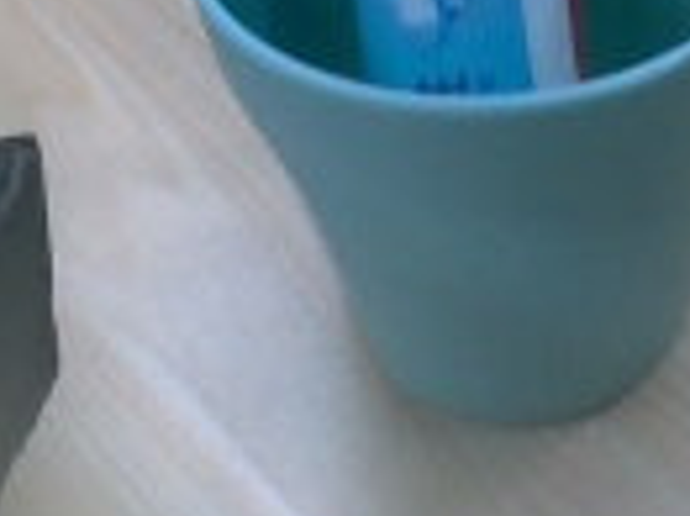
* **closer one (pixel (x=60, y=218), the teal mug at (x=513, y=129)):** the teal mug at (x=513, y=129)
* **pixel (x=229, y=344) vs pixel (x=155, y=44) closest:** pixel (x=229, y=344)
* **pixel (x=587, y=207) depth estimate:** 14.8 cm
